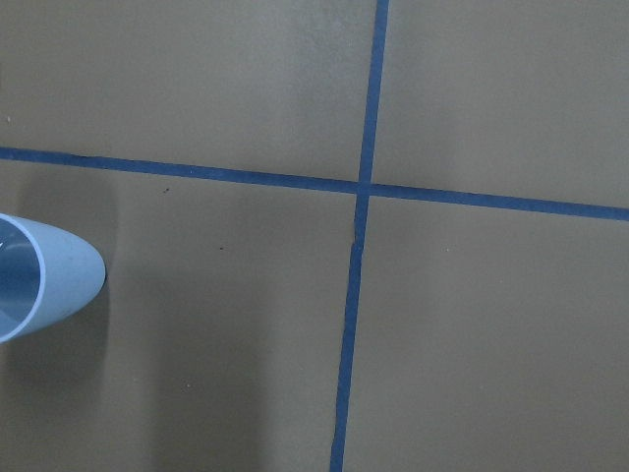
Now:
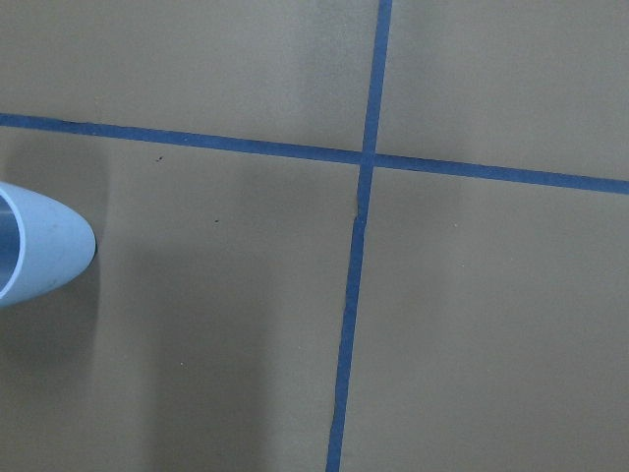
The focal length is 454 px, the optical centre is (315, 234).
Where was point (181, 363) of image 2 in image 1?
[187, 385]
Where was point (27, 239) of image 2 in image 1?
[46, 270]
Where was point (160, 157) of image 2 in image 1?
[167, 189]
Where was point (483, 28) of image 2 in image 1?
[469, 64]
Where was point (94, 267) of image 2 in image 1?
[104, 295]
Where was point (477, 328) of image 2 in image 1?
[470, 348]
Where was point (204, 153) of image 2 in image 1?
[209, 185]
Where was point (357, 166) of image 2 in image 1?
[354, 196]
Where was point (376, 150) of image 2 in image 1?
[372, 180]
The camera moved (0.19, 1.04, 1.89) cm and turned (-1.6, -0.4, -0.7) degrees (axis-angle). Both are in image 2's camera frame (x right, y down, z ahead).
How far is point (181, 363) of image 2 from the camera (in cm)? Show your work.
Match in image 1: (187, 385)
Lens distortion: small
Without the rotation = (187, 385) rotated by (1.6, 0.4, 0.7) degrees = (190, 369)
Parallax in x = 190 - 181 = 9 px, too small to triangulate
Depth by eye: about 34.9 cm
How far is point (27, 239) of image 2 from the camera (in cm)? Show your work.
Match in image 1: (46, 270)
Lens distortion: small
Without the rotation = (46, 270) rotated by (1.6, 0.4, 0.7) degrees = (50, 254)
Parallax in x = 50 - 27 = 23 px
Pixels from centre = 50 - 315 = -265 px
Depth = (focal length * move right - pixels from centre * move ahead) / parallax = (454 * 0.19 - (-265) * 1.89) / 23 = (86.26 - (-500.85)) / 23 = 587.11 / 23 = 25.5 cm
